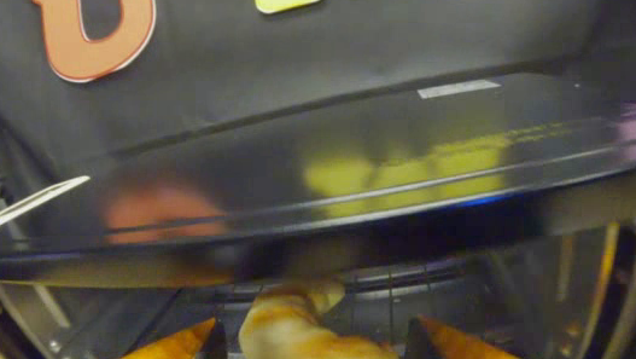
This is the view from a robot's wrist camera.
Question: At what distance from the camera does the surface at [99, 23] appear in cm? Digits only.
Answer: 59.0

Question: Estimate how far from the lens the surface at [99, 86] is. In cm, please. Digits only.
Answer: 61.7

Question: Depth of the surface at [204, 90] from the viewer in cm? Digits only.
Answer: 59.9

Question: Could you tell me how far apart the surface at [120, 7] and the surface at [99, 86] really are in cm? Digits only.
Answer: 17.1

